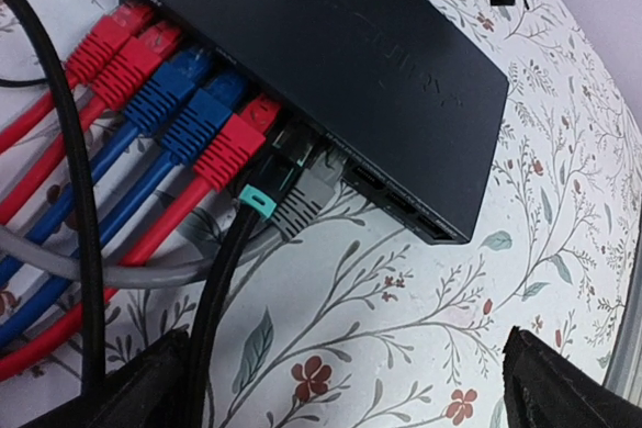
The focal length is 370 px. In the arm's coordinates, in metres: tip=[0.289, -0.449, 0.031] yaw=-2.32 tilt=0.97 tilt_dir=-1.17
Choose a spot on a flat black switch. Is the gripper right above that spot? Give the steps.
Flat black switch: at (328, 29)
Where the gripper would land: (308, 349)
Error right in the picture ≈ -0.010 m (as if seen from straight overhead; perspective puts the point's pixel right of the landing spot)
Error up in the picture ≈ 0.107 m
Picture right, in the arm's axes = (cos(yaw), sin(yaw)) = (cos(-2.32), sin(-2.32)) = (-0.681, -0.732)
Picture up, in the arm's axes = (-sin(yaw), cos(yaw)) = (0.732, -0.681)
Move = error right × picture right + error up × picture up = -0.010 × (-0.681, -0.732) + 0.107 × (0.732, -0.681) = (0.085, -0.066) m
Target = tip + move = (0.289, -0.449) + (0.085, -0.066) = (0.374, -0.515) m
Distance to move = √(0.085² + (-0.066)²) = 0.108 m
Lined up (within 0.02 m)? 0.108 ≥ 0.02, so no
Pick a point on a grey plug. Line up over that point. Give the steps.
Grey plug: at (308, 195)
Where the gripper would land: (308, 349)
Error right in the picture ≈ -0.008 m
Error up in the picture ≈ 0.048 m
Picture right, in the arm's axes = (cos(yaw), sin(yaw)) = (cos(-2.32), sin(-2.32)) = (-0.681, -0.732)
Picture up, in the arm's axes = (-sin(yaw), cos(yaw)) = (0.732, -0.681)
Move = error right × picture right + error up × picture up = -0.008 × (-0.681, -0.732) + 0.048 × (0.732, -0.681) = (0.041, -0.027) m
Target = tip + move = (0.289, -0.449) + (0.041, -0.027) = (0.330, -0.476) m
Distance to move = √(0.041² + (-0.027)²) = 0.049 m
Lined up to begin with (within 0.02 m)? 0.049 ≥ 0.02, so no
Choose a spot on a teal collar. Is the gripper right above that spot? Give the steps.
Teal collar: at (258, 200)
Where the gripper would land: (308, 349)
Error right in the picture ≈ -0.025 m
Error up in the picture ≈ 0.044 m
Picture right, in the arm's axes = (cos(yaw), sin(yaw)) = (cos(-2.32), sin(-2.32)) = (-0.681, -0.732)
Picture up, in the arm's axes = (-sin(yaw), cos(yaw)) = (0.732, -0.681)
Move = error right × picture right + error up × picture up = -0.025 × (-0.681, -0.732) + 0.044 × (0.732, -0.681) = (0.049, -0.012) m
Target = tip + move = (0.289, -0.449) + (0.049, -0.012) = (0.338, -0.461) m
Distance to move = √(0.049² + (-0.012)²) = 0.050 m
Lined up (within 0.02 m)? 0.050 ≥ 0.02, so no
